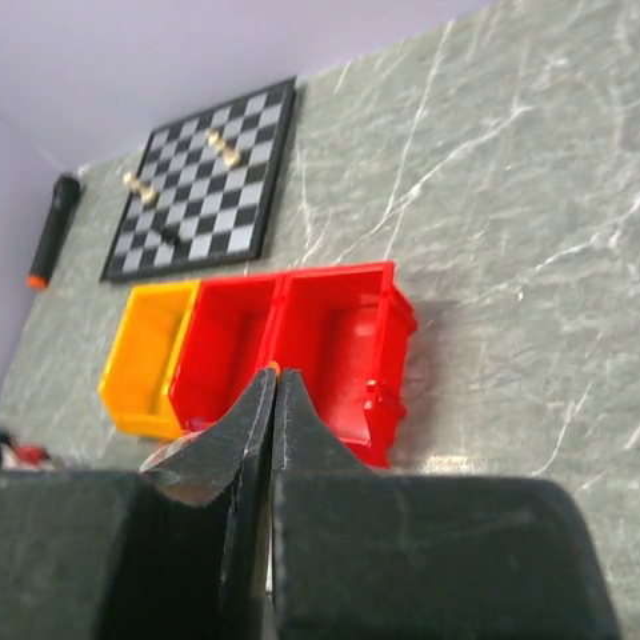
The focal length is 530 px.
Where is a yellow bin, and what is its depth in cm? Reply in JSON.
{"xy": [155, 323], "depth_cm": 69.2}
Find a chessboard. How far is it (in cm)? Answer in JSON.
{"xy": [202, 183], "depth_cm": 79.7}
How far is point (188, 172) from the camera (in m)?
0.829
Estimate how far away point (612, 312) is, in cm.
43.8
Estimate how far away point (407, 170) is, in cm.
62.1
